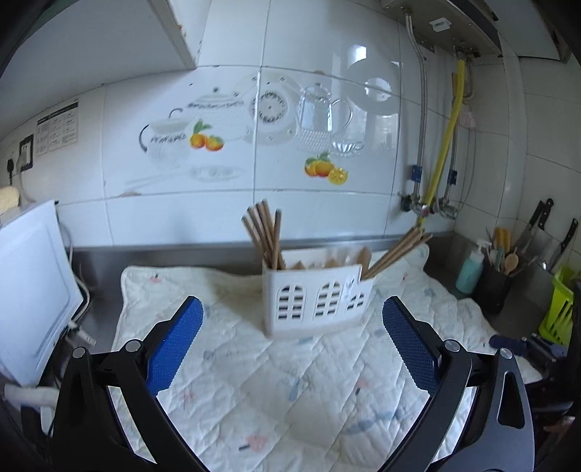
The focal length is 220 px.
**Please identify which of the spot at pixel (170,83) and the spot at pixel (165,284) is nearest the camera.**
The spot at pixel (170,83)

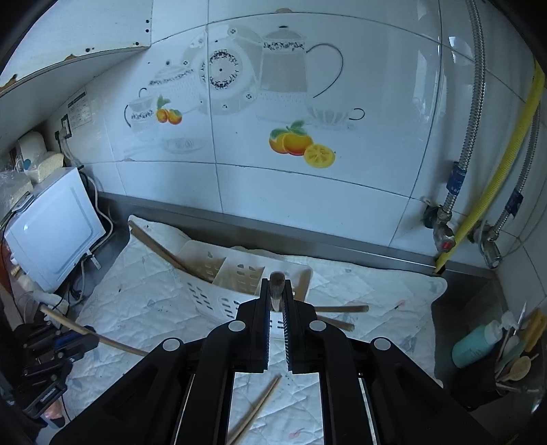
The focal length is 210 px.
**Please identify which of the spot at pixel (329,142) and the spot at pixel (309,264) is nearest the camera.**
The spot at pixel (329,142)

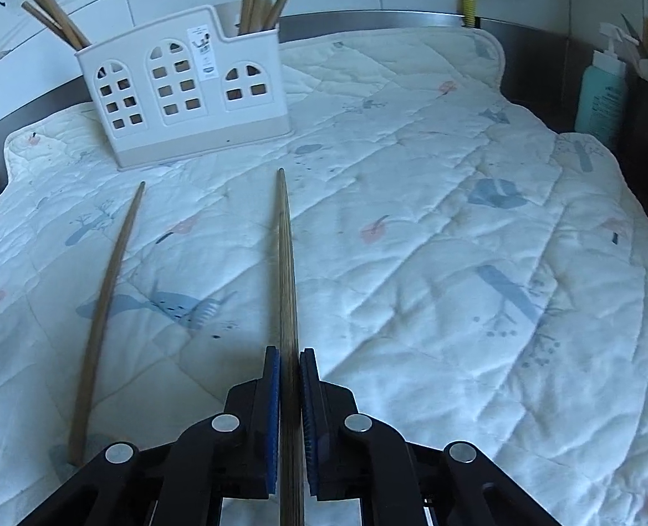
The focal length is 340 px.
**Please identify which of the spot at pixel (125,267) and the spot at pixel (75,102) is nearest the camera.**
The spot at pixel (125,267)

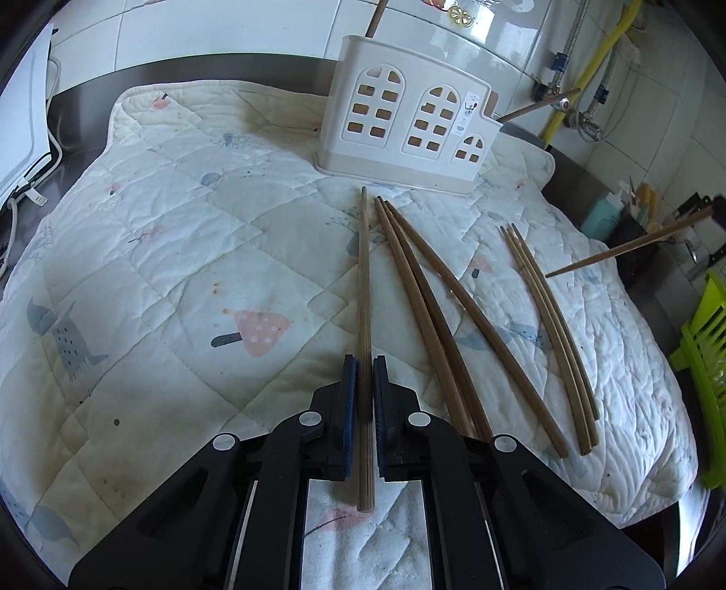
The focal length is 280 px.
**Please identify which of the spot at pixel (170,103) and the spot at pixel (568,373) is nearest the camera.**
The spot at pixel (568,373)

